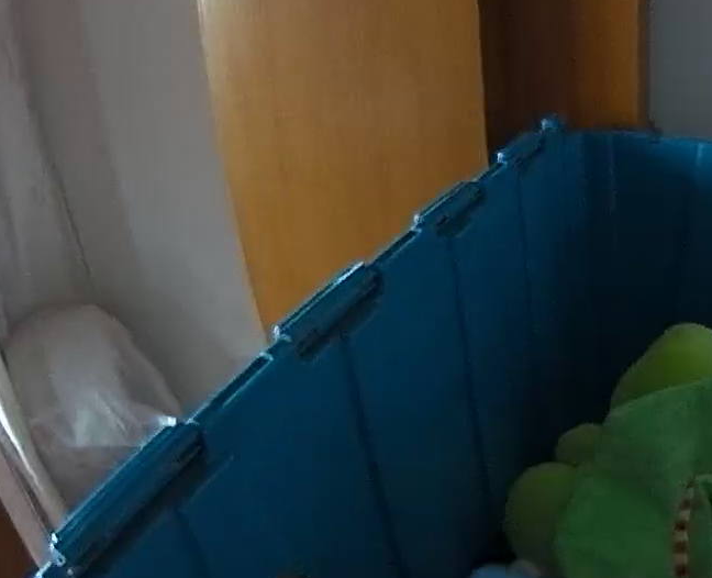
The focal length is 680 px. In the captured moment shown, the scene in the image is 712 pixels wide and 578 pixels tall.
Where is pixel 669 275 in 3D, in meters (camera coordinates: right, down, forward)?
(0.256, -0.017, 0.518)

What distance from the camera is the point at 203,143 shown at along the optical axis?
99.0 centimetres

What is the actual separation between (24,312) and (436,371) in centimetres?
103.7

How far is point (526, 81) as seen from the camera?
1.840 feet

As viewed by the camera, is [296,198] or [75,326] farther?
[75,326]

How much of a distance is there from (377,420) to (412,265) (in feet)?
0.246

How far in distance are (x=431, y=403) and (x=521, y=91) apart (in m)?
0.344

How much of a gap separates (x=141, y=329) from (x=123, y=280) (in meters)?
0.098

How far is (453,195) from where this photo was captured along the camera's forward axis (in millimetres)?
369

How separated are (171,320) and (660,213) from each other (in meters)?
0.902

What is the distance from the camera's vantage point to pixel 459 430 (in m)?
0.362

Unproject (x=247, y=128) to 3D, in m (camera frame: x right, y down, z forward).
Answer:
(-0.116, -0.166, 0.685)

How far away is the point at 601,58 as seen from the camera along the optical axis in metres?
0.515

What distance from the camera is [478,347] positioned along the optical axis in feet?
1.236

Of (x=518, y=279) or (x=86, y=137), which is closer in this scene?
(x=518, y=279)

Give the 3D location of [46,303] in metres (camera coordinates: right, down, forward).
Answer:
(-0.585, 0.006, 1.181)

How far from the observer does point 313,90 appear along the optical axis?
62.5 centimetres

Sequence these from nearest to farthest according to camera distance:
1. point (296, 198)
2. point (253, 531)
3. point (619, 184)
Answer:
point (253, 531) < point (619, 184) < point (296, 198)

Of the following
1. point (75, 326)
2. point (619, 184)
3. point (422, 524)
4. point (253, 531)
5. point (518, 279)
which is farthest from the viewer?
point (75, 326)

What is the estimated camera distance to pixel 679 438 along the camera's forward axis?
340 mm

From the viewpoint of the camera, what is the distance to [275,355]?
0.247 meters

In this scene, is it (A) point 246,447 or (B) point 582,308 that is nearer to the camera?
(A) point 246,447

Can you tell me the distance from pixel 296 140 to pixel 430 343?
1.259 feet
